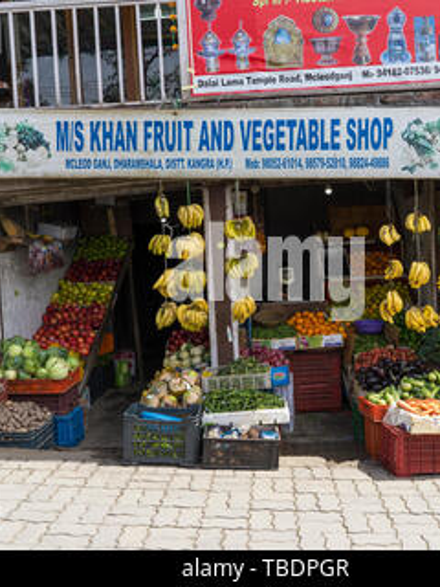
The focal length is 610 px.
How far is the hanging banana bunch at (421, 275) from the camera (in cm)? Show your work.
Opposite edges: (419, 261), (419, 289)
Real span ≈ 31.8 cm
Span in pixels = 289 − 261 = 28 px
Distance from the camera = focal length × real span ÷ span in pixels = 610 × 31.8 ÷ 28 = 692.8 cm
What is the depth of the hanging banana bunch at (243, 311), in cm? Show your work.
Opposite edges: (244, 296), (243, 323)
Real span ≈ 30.4 cm
Span in pixels = √((244 − 243)² + (323 − 296)²) = 27 px
Distance from the camera = focal length × real span ÷ span in pixels = 610 × 30.4 ÷ 27 = 686.8 cm
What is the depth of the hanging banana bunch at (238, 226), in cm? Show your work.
Opposite edges: (224, 228), (256, 228)
Real span ≈ 35.4 cm
Span in pixels = 256 − 224 = 32 px
Distance from the camera = focal length × real span ÷ span in pixels = 610 × 35.4 ÷ 32 = 674.8 cm
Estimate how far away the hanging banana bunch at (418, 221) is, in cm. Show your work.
Opposite edges: (404, 223), (431, 223)
Real span ≈ 30.0 cm
Span in pixels = 431 − 404 = 27 px
Distance from the camera = focal length × real span ÷ span in pixels = 610 × 30.0 ÷ 27 = 677.8 cm
